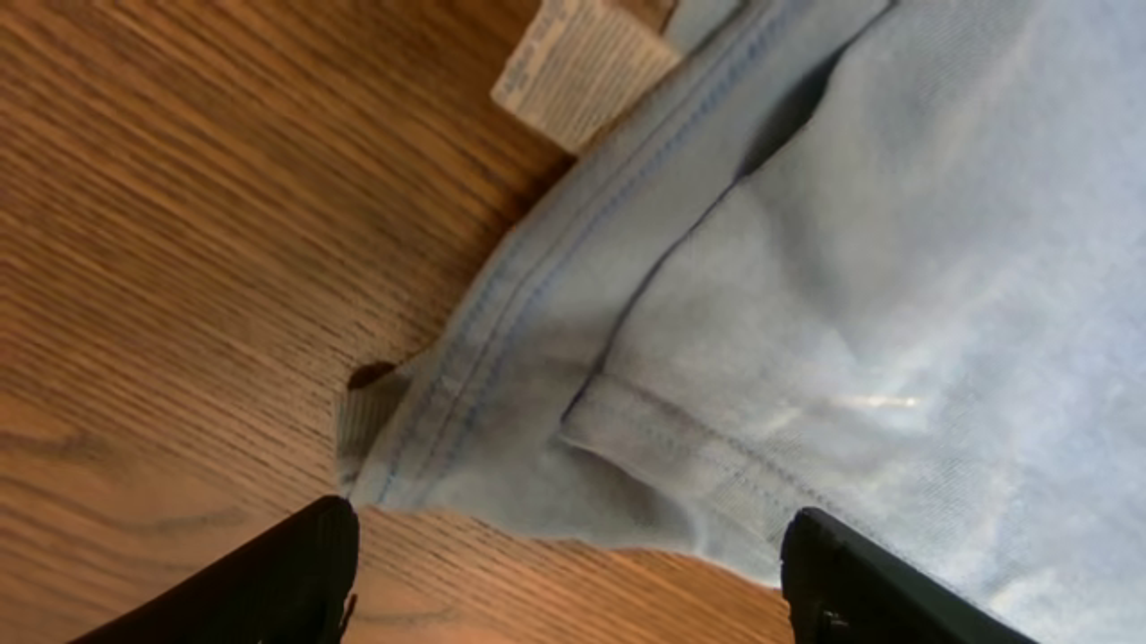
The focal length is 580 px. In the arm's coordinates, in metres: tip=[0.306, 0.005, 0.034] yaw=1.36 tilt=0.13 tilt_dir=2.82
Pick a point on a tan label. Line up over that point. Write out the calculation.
Tan label: at (591, 59)
Going straight down, the gripper lands at: (568, 408)
Offset right in the image: about 0.003 m
Offset up in the image: about 0.075 m
Image right, in the arm's axes = (cos(yaw), sin(yaw)) = (cos(1.36), sin(1.36)) = (0.209, 0.978)
Image up, in the arm's axes = (-sin(yaw), cos(yaw)) = (-0.978, 0.209)
Move = offset right * image right + offset up * image up = 0.003 * (0.209, 0.978) + 0.075 * (-0.978, 0.209) = (-0.073, 0.019) m
Target = tip + move = (0.306, 0.005) + (-0.073, 0.019) = (0.233, 0.024) m
Distance to move = sqrt((-0.073)^2 + 0.019^2) = 0.075 m
Already lined up (within 0.02 m)? 0.075 >= 0.02, so no
